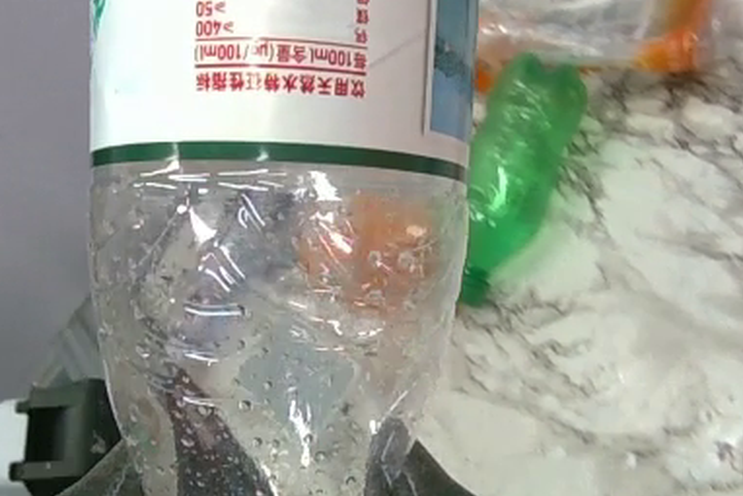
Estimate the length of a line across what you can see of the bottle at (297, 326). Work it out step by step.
Actual span ≈ 5.1 cm
Endpoints: (100, 326), (448, 326)
Span in pixels = 448 - 100 = 348 px
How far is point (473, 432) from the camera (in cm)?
47.3
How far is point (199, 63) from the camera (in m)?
0.096
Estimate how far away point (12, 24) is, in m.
0.624
